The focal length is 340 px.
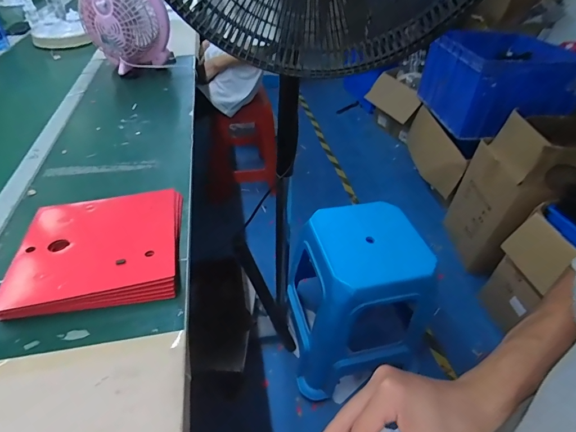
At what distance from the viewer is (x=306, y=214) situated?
1.673 meters

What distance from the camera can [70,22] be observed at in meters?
1.280

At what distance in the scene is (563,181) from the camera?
1014 mm

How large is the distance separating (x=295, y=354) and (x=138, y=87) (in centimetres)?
98.5

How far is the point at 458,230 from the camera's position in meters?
1.510

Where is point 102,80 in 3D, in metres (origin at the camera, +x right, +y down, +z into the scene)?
(-0.561, -0.409, 1.029)

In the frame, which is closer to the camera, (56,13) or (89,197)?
(89,197)

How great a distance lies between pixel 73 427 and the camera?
34.7 cm

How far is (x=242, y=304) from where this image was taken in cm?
111.6

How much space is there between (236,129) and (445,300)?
152.3 centimetres

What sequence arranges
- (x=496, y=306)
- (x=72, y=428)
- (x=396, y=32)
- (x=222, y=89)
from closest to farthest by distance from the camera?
(x=72, y=428), (x=396, y=32), (x=496, y=306), (x=222, y=89)

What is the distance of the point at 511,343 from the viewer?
1.024 feet

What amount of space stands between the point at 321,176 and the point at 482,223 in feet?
2.628

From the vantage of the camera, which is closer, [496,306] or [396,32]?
[396,32]

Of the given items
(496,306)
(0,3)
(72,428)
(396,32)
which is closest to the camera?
(72,428)

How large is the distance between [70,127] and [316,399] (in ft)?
3.272

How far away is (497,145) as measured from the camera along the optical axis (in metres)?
1.251

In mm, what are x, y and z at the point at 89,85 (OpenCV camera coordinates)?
(-576, -377, 988)

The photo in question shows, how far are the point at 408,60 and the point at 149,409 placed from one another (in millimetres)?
2415

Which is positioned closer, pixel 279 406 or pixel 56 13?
pixel 279 406

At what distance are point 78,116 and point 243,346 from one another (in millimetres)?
787

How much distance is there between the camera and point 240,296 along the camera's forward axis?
112.0 cm

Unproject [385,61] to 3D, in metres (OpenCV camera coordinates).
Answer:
(0.134, -0.213, 0.476)
